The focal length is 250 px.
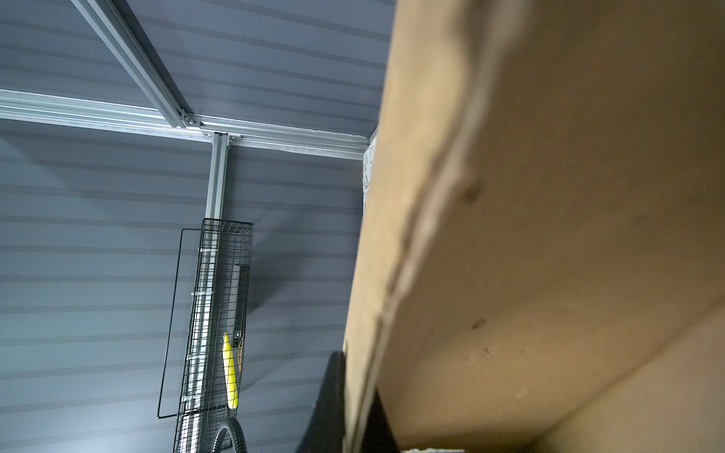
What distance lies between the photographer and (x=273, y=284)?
2.040ft

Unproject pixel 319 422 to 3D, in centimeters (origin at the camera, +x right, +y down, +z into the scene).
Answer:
(-0.7, 4.7, 6.3)

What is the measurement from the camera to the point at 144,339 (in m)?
0.543

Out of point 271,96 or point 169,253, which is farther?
point 169,253

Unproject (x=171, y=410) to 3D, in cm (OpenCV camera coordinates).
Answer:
(-37.5, 37.6, 53.6)

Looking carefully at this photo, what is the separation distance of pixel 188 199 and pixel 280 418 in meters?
0.523

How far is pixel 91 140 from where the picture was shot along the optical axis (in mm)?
570

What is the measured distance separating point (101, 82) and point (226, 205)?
0.314m

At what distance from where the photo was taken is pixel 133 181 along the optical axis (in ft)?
1.899

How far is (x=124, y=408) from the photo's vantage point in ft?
1.702

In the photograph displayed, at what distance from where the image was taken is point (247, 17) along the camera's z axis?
1.209 feet

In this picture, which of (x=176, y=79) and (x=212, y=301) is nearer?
(x=176, y=79)

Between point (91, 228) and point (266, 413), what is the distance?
21.21 inches

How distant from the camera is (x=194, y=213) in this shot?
60.0cm

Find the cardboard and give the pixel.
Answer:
(549, 196)

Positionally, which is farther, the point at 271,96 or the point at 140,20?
the point at 271,96

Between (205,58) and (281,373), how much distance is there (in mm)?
626

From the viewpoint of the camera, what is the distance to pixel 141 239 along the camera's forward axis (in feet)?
1.860
